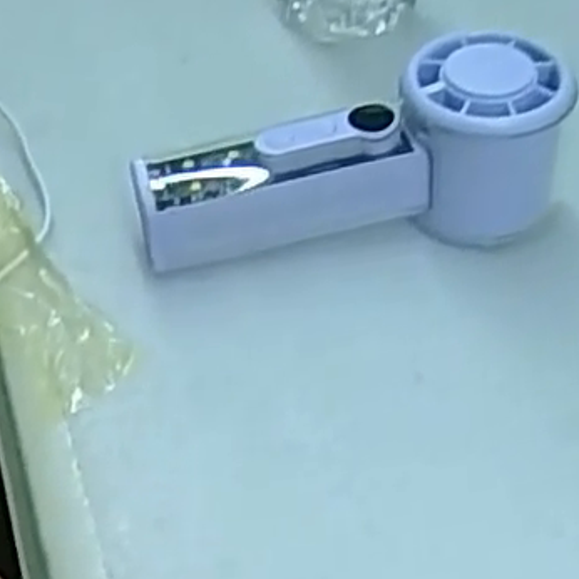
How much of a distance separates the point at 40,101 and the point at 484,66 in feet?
1.792

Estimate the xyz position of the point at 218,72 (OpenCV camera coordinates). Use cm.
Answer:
(-5.5, -16.9, 83.1)

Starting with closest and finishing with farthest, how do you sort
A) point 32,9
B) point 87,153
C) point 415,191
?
1. point 415,191
2. point 32,9
3. point 87,153

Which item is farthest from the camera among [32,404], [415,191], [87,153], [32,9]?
[87,153]

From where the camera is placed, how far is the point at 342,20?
47.4 centimetres

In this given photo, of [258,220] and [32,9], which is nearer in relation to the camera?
[258,220]

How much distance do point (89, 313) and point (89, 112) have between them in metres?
0.527

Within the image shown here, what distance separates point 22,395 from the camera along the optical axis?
1.137 ft

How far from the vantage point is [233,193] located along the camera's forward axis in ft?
1.195

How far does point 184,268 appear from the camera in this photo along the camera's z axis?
1.255ft

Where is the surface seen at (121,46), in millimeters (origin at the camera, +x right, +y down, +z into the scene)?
(-127, -184, 799)

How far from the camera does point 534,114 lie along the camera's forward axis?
1.160 feet

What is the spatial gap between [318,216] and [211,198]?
4.0cm

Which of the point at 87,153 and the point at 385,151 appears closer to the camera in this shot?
the point at 385,151

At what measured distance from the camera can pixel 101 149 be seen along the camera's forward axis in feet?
2.909

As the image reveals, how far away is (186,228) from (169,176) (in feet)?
0.067

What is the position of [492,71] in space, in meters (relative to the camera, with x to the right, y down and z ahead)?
(0.069, -0.075, 0.371)

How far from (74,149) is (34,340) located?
0.551 metres

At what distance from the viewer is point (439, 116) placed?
0.360 meters

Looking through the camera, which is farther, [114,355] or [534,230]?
[534,230]

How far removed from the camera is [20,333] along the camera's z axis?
0.360m

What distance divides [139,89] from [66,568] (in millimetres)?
598

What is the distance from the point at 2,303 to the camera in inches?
14.65
